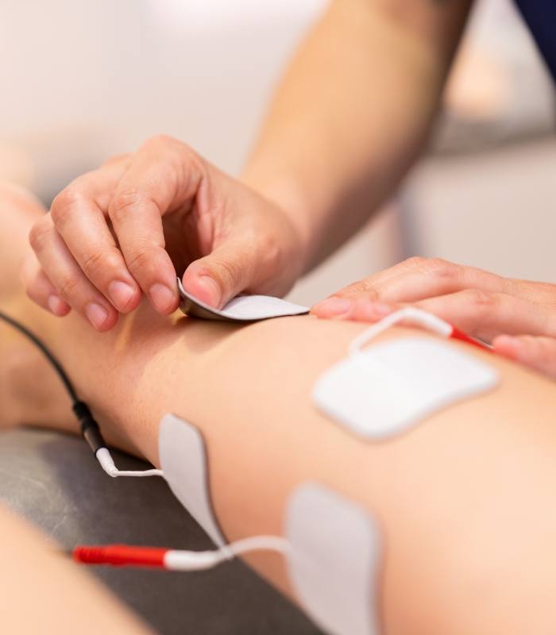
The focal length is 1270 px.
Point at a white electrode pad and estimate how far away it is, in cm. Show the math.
Location: (399, 385)
Edges: (314, 402), (492, 367)
Size in pixels = sqrt((492 - 314)**2 + (402 - 367)**2) = 181 px
Actual size ~ 5.8 cm
Distance = focal length * actual size / size in pixels = 1270 * 5.8 / 181 = 40.7 cm
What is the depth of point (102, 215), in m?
0.52
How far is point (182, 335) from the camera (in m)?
0.49
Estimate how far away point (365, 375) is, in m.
0.41
